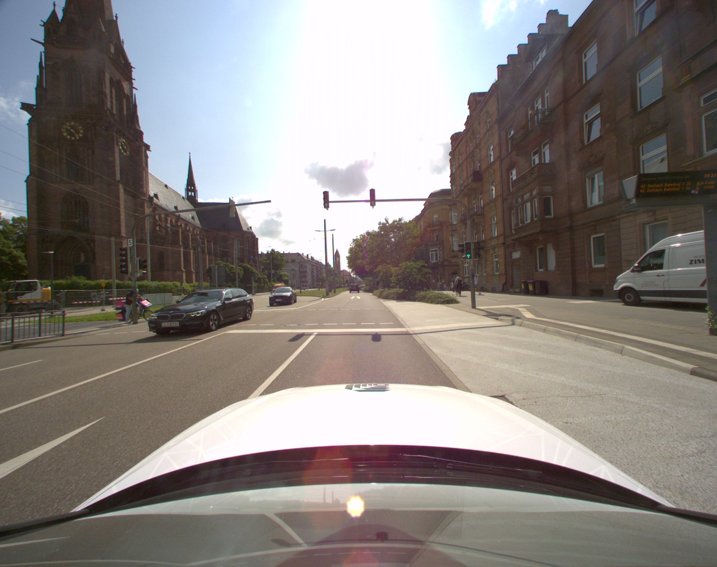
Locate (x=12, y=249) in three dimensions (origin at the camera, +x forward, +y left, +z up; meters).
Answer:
(52.04, 68.15, 6.22)

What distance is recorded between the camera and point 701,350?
4336mm

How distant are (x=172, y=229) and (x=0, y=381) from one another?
215 ft

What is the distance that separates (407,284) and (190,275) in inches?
2388

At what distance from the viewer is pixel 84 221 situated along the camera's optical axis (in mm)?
47033

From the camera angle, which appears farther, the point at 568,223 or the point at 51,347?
the point at 568,223

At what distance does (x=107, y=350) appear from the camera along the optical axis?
706 cm

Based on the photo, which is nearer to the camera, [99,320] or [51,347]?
[51,347]

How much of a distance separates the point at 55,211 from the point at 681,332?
72505 millimetres

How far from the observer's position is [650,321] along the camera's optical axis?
7.29m

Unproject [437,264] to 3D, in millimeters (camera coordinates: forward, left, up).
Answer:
(50000, -13812, 3246)

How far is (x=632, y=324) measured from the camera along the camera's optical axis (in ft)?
22.1

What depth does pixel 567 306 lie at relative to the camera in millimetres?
11199

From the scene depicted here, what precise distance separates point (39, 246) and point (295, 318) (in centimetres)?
5981

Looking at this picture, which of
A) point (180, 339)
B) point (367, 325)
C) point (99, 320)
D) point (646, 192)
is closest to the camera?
point (646, 192)

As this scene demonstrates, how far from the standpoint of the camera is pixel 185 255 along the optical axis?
63.2m

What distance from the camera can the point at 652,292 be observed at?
31.9 feet

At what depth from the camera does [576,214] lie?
16.3 metres

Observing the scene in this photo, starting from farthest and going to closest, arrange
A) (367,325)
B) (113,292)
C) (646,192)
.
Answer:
(113,292)
(367,325)
(646,192)

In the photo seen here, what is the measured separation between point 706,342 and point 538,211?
15172 mm

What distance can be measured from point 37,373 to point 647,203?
487 inches

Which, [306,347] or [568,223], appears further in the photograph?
[568,223]

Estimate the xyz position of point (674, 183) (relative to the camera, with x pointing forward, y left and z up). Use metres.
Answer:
(5.40, -6.26, 1.96)
